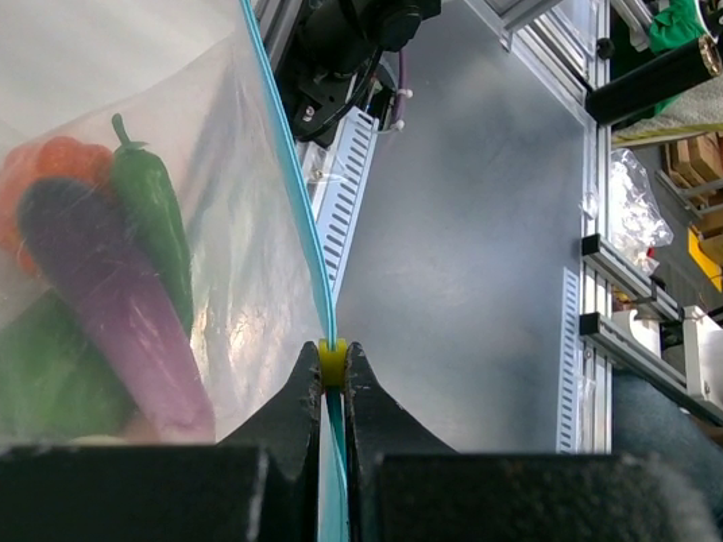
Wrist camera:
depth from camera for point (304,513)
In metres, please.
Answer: 0.046 metres
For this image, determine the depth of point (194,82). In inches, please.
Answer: 16.3 inches
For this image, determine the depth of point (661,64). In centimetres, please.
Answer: 80.4 centimetres
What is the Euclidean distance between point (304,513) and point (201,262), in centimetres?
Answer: 35.5 centimetres
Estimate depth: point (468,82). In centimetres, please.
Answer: 66.7 centimetres
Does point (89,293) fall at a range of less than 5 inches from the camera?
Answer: no
